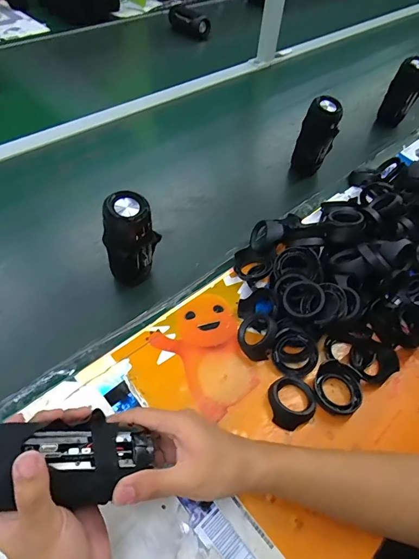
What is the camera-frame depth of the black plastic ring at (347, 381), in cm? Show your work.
Edges: (337, 361), (337, 415)
Actual span across the view ~ 7.1 cm
Apparent span = 415 - 361 = 54 px
Focal length ~ 360 px
Distance = focal length * actual span / apparent span = 360 * 7.1 / 54 = 47.3 cm
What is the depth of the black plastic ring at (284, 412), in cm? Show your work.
Edges: (290, 376), (290, 431)
Actual span across the view ~ 6.9 cm
Apparent span = 431 - 376 = 55 px
Distance = focal length * actual span / apparent span = 360 * 6.9 / 55 = 45.2 cm
